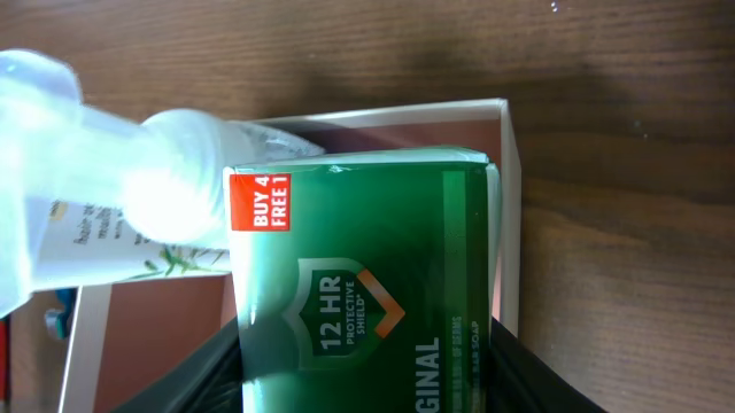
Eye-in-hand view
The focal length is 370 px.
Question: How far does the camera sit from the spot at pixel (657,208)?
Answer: 0.160 m

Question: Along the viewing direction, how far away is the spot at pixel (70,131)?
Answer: 0.085 m

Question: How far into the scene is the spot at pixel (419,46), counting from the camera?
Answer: 0.219 m

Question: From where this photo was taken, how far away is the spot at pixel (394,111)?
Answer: 0.121 m

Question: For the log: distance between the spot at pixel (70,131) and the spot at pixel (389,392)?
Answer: 0.090 m

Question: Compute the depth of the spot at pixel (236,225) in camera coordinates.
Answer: 0.070 m

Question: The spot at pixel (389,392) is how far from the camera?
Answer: 0.069 m

